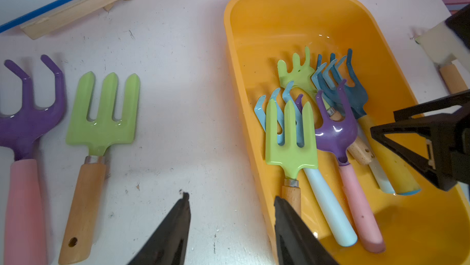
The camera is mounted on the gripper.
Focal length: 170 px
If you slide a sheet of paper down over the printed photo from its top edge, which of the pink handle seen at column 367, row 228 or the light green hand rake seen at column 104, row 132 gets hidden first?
The light green hand rake
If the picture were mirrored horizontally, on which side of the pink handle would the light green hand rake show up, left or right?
Right
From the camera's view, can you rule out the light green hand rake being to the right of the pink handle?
Yes
